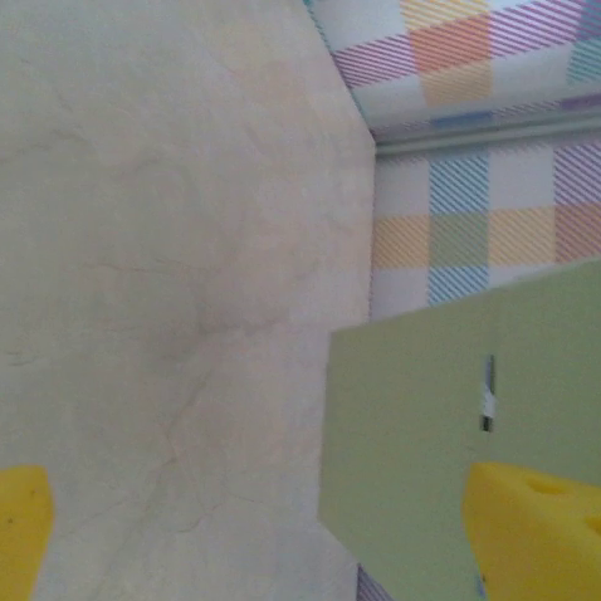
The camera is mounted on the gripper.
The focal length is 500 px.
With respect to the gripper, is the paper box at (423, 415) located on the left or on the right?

right

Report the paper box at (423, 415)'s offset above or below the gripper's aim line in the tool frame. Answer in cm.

3.6 down

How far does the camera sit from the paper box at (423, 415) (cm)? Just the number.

16.9

